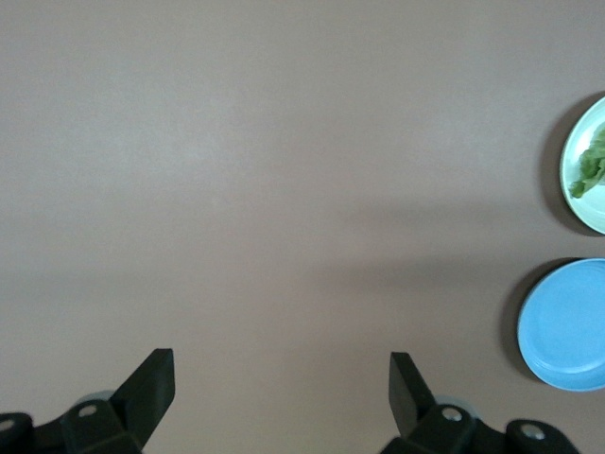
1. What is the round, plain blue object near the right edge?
It is a blue plate with nothing on it.
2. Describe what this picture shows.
A plain greyish surface is seen from above, with a blue plate and a pale green plate holding a leafy green item at the right, and black gripper fingers at the bottom.
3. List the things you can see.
Blue plate, pale green plate, leafy greens, black gripper fingers
4. Not the pixel distance, the real one: how far is the green plate located at (588, 207) from the spot at pixel (396, 212)?
10.4 inches
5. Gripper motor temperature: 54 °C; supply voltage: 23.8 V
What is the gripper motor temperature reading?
The gripper motor temperature is 54 °C.
